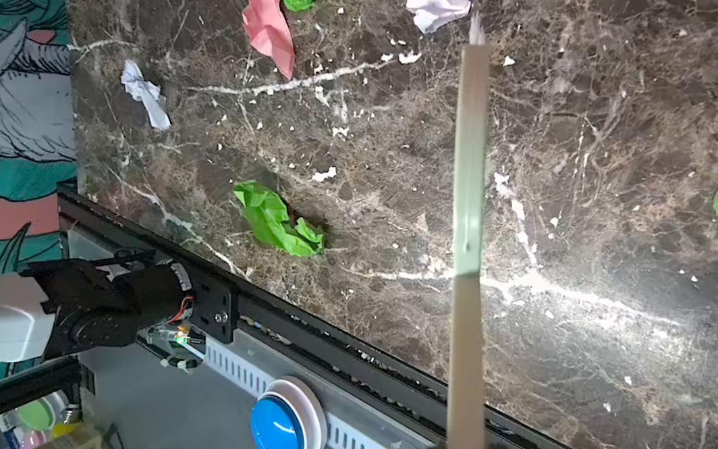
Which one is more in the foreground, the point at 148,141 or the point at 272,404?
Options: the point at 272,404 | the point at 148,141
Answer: the point at 272,404
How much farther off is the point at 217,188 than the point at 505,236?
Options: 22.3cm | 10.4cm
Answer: 22.3cm
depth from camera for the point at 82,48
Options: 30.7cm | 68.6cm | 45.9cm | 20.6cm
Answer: 68.6cm
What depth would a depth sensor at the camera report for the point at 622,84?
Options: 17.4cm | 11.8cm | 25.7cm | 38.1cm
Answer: 25.7cm
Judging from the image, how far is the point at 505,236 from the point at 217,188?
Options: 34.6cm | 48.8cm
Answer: 34.6cm
